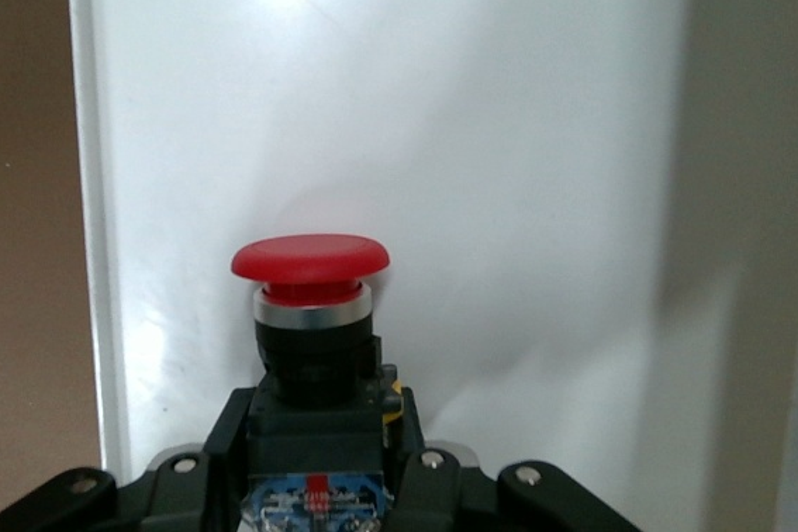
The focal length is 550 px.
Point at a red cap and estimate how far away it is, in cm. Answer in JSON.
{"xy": [313, 269], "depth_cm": 12.9}
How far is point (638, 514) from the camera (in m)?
0.19
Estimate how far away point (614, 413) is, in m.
0.18
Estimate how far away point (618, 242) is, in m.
0.17
